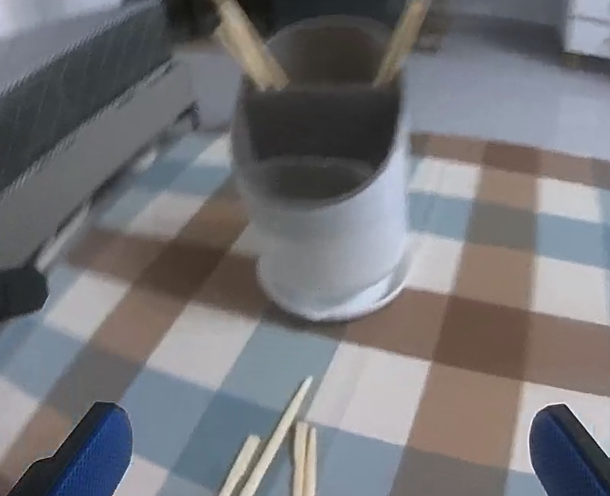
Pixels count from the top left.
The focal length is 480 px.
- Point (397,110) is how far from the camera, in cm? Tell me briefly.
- Point (397,110) sits 28.1 cm from the camera.
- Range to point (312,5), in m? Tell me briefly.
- Relative to the camera, point (312,5) sits at a depth of 1.739 m.
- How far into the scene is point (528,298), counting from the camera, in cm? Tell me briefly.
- The depth of point (528,298) is 33.0 cm.
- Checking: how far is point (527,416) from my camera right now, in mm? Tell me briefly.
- Measured from the camera, point (527,416) is 258 mm away.
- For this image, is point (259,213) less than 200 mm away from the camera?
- No.
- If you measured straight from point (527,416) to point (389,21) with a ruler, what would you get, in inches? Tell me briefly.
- The actual distance between point (527,416) and point (389,21) is close to 69.0 in.
